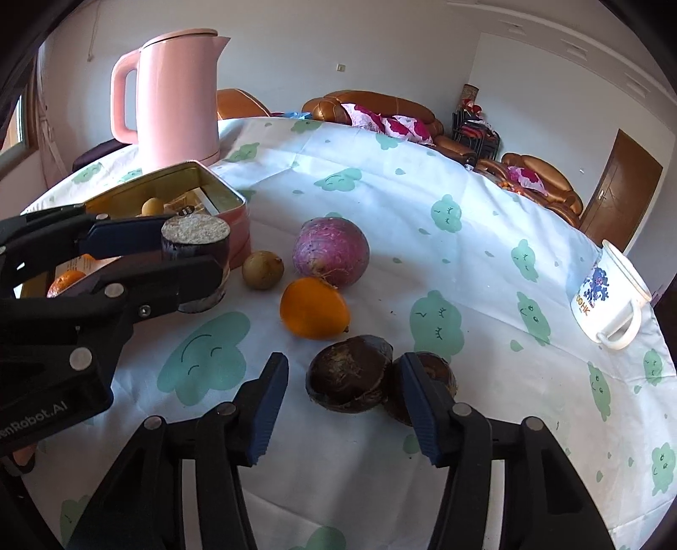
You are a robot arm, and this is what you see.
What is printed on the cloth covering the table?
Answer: Green cloud-like shapes with faces
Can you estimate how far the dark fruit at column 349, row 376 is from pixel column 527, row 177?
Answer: ~3521 millimetres
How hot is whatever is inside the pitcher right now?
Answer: I can't tell the temperature of its contents from a photo.
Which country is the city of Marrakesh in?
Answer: Marrakesh is in Morocco.
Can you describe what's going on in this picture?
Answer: Black robotic grippers reach over a covered table holding a pink pitcher, an open tin, a white mug and several round items in purple, orange and brown. One gripper on the left is holding a short cylindrical object with a pale top. Brown sofas with pink and white cushions and a wooden door are in the background.
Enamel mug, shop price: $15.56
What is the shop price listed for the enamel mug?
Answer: The listed shop price is $15.56.
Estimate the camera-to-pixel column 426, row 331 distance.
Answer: ~173 millimetres
